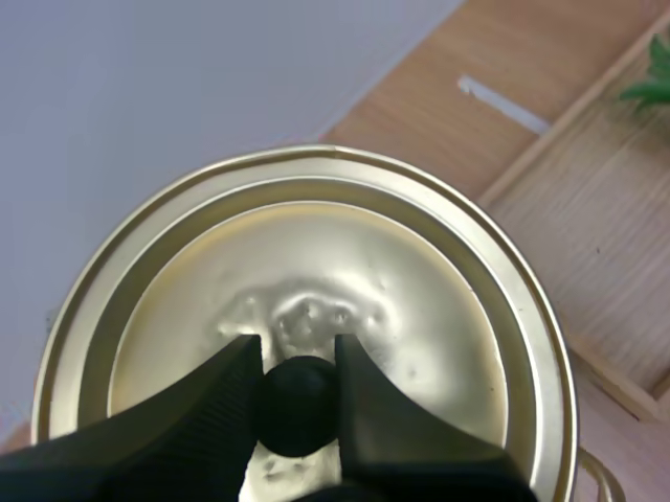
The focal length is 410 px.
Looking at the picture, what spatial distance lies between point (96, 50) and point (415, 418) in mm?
570

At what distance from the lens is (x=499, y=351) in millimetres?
134

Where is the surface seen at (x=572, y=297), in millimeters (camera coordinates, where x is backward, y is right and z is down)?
(-262, 149, 31)

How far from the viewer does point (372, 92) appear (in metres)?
0.363

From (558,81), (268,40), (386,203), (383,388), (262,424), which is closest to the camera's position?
(383,388)

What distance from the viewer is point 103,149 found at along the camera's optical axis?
41.6 centimetres

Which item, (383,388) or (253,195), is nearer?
(383,388)

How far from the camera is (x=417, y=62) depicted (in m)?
0.364

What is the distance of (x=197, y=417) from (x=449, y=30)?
0.392 m

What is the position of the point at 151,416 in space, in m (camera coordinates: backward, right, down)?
(-0.074, -0.035, 0.031)

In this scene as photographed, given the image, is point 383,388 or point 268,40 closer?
point 383,388

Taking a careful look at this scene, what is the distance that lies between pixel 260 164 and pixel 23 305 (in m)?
0.342

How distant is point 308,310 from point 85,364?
0.076 metres

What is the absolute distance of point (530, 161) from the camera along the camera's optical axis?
11.21 inches

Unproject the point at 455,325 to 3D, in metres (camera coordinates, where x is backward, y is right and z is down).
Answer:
(-0.138, 0.039, 0.026)

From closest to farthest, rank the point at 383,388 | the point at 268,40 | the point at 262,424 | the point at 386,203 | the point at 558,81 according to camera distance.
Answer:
1. the point at 383,388
2. the point at 262,424
3. the point at 386,203
4. the point at 558,81
5. the point at 268,40

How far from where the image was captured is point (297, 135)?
0.363 metres

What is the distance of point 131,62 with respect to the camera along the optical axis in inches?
17.87

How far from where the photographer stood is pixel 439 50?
1.191ft

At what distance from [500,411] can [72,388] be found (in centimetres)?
13.9

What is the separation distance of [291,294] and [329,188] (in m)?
0.040

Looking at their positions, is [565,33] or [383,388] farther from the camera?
[565,33]

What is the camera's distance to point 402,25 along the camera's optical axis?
368 mm
